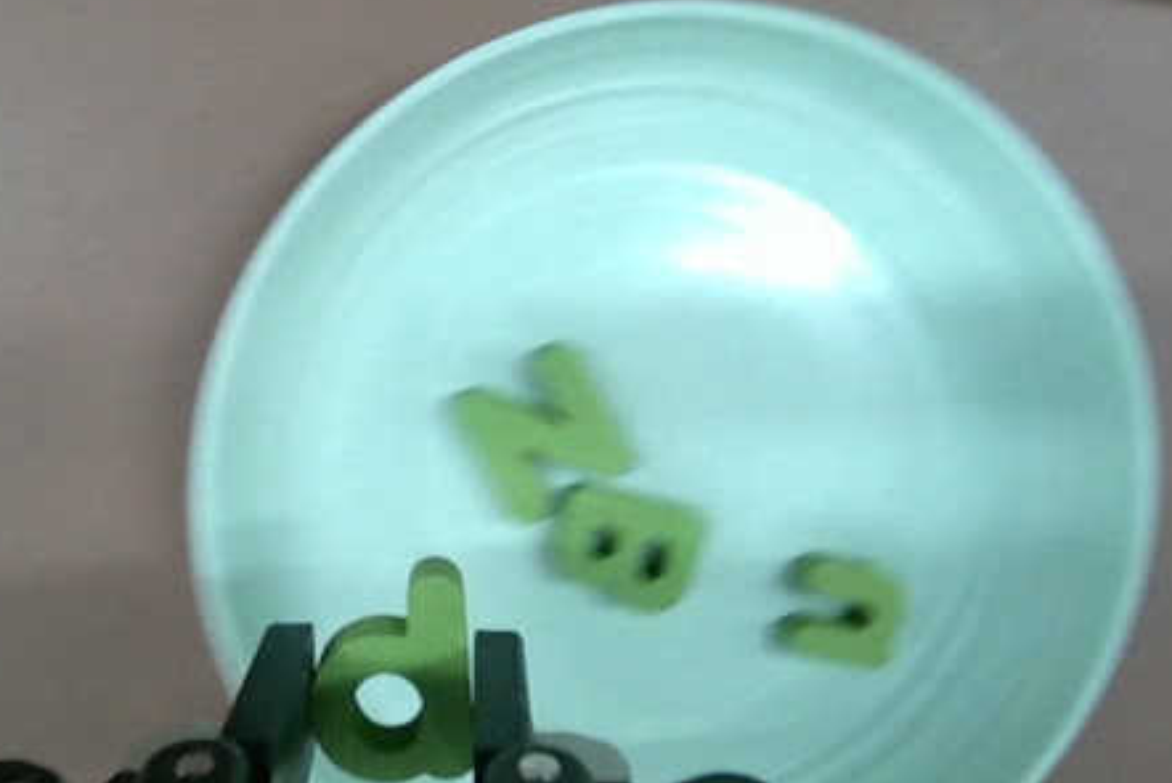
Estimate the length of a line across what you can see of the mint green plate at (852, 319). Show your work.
Actual size ≈ 19.4 cm
Edges: (250, 268), (1151, 532)
Size in the image = √((1151 - 250)² + (532 - 268)²) = 939 px
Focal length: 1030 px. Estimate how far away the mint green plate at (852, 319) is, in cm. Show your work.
Depth = focal length × actual size / size in the image = 1030 × 19.4 / 939 = 21.3 cm
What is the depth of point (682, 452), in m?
0.23
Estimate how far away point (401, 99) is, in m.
0.20
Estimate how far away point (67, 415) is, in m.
0.23
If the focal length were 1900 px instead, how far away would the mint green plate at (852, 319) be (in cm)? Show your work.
Depth = focal length × actual size / size in the image = 1900 × 19.4 / 939 = 39.3 cm
